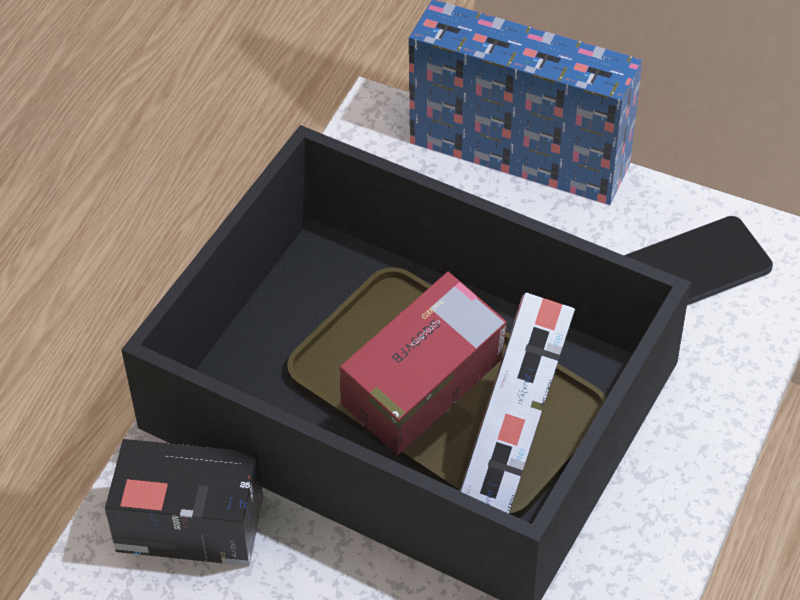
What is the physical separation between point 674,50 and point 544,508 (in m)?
0.890

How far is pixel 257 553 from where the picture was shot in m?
1.666

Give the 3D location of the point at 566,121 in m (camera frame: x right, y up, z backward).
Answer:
(0.159, 0.171, -1.840)

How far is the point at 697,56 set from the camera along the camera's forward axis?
2.272 m

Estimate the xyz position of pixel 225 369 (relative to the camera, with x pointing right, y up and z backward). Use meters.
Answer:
(-0.162, -0.064, -1.785)

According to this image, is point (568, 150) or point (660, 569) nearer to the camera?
point (660, 569)

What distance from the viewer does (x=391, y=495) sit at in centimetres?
159.9

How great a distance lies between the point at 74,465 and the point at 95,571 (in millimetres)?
940

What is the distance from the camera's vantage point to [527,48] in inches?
72.08

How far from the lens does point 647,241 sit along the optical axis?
1877mm

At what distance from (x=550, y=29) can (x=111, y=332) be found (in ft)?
2.604

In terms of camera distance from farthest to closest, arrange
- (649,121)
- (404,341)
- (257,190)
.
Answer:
(649,121), (257,190), (404,341)

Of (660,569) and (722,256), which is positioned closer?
(660,569)

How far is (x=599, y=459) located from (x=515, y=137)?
1.302 ft

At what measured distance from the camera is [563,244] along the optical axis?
1724 mm

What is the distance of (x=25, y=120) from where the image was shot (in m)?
2.975

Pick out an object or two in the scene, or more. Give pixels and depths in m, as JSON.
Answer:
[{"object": "box", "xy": [185, 502], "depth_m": 1.614}]

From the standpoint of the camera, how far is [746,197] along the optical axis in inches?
95.07
